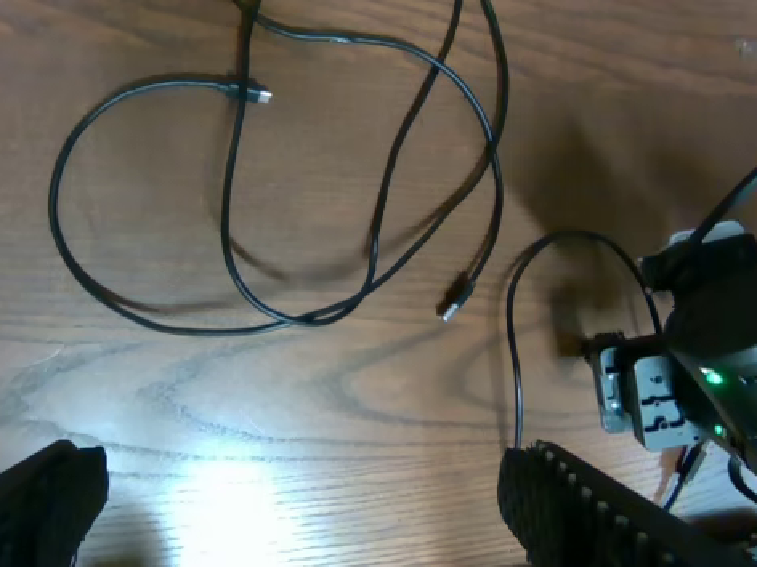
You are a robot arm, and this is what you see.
Q1. how far ahead of the gripper tips is the small plug seen at [461, 289] along its axis
[cm] A rough figure will do. Spell it out.
A1. twenty-seven centimetres

Q2. What is the lateral distance, with direction, from the gripper tips to the small plug seen at [461, 289], in cm? A rough figure will do. Spell it out.
A2. eleven centimetres to the right

